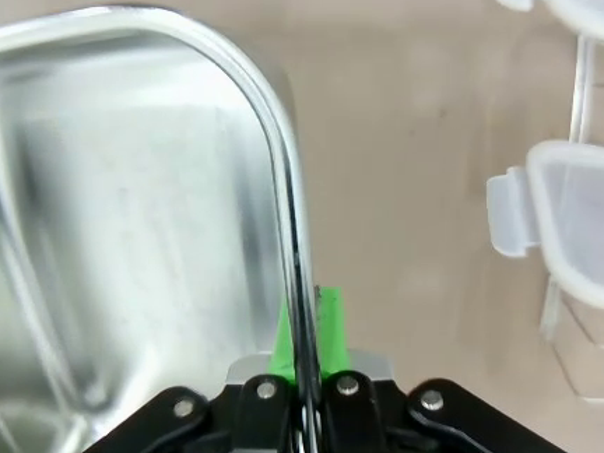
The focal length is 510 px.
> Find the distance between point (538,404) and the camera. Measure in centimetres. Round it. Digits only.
38
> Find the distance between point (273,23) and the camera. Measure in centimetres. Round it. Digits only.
34
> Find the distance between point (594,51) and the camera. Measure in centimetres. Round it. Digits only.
30
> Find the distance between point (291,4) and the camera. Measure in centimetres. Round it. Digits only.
34
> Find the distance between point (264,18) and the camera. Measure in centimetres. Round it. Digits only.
34
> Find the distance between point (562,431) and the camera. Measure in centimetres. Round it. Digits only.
39
